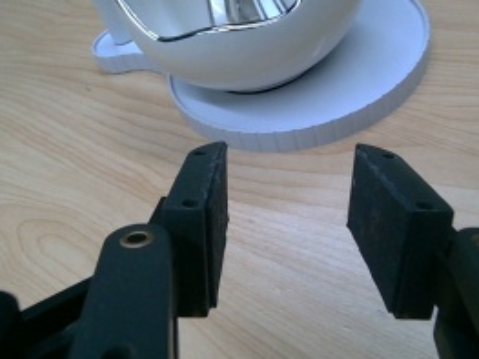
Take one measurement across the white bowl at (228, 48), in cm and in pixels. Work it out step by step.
Real size ≈ 10.9 cm
Opposite edges: (126, 17), (352, 17)
Apparent size = 352 - 126 = 226 px
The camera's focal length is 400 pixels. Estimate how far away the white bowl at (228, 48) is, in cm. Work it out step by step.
Distance = focal length × real size / apparent size = 400 × 10.9 / 226 = 19.3 cm
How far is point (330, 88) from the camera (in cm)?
21.6
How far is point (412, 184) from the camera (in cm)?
8.1
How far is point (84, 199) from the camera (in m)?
0.23
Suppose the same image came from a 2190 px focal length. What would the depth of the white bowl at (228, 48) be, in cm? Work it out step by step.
Distance = focal length × real size / apparent size = 2190 × 10.9 / 226 = 105.6 cm
